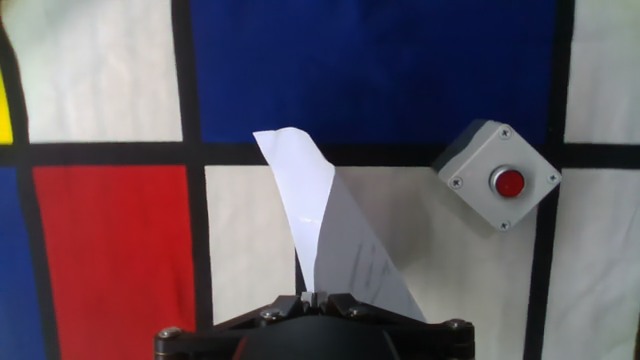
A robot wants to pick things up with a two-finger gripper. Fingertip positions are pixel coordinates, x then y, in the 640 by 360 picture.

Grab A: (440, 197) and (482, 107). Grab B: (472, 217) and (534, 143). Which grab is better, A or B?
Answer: B

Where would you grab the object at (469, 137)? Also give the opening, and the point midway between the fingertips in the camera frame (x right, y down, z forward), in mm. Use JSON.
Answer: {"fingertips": [[459, 207], [534, 141]], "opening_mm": 88, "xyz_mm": [159, -1, 417]}

